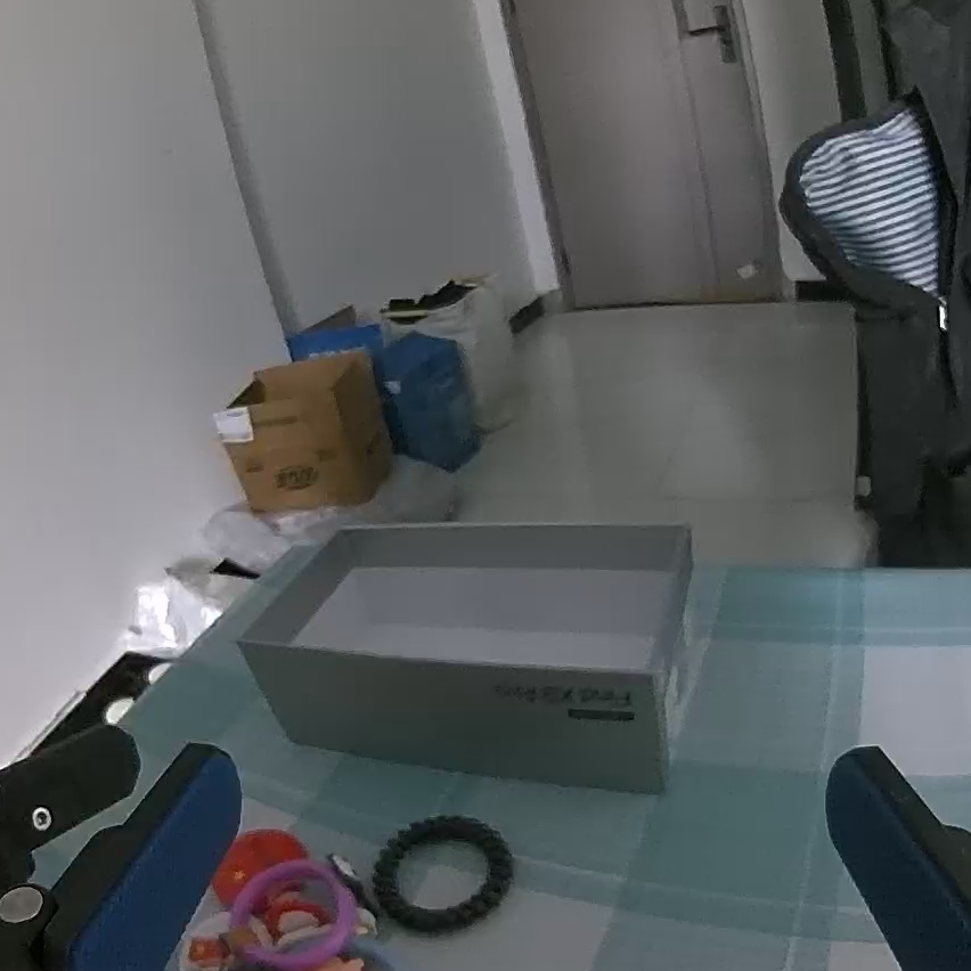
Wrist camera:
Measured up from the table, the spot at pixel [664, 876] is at 0 millimetres.
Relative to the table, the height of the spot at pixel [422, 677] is 54 millimetres.
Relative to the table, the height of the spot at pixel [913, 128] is 218 millimetres.
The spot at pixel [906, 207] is 162 millimetres above the table.
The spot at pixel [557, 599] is 22 millimetres above the table.
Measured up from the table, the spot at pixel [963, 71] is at 260 millimetres.
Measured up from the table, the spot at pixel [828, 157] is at 198 millimetres.
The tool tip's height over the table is 118 millimetres.
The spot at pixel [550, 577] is 34 millimetres above the table.
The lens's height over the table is 214 millimetres.
